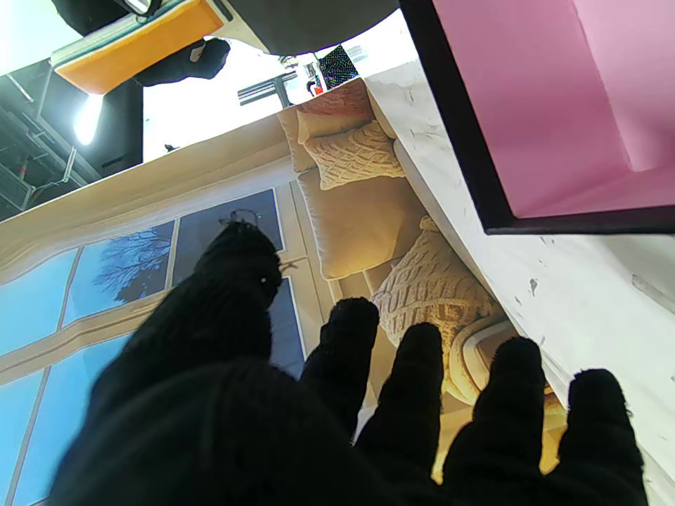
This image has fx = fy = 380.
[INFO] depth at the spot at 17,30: 0.979 meters
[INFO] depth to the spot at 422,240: 0.646 meters
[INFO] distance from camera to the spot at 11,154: 3.534 meters
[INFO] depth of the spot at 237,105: 3.789 meters
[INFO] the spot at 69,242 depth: 0.913 meters
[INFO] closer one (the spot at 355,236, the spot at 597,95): The spot at 597,95
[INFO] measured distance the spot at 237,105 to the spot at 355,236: 3.537 meters
